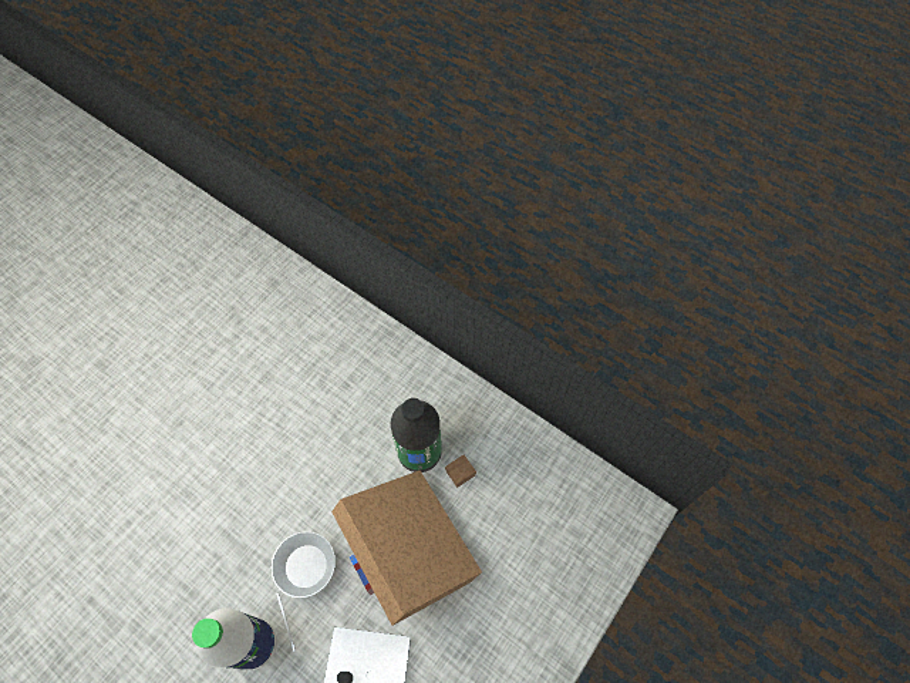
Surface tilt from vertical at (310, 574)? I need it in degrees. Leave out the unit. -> 90
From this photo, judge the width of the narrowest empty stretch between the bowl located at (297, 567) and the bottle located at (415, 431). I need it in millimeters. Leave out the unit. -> 155
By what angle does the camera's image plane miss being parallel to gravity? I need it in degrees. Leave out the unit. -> 63
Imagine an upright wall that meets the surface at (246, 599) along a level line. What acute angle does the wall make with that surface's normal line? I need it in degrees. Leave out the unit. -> 0
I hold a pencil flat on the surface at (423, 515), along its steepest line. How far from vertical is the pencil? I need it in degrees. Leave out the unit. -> 58
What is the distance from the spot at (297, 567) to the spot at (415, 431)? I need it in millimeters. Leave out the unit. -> 271
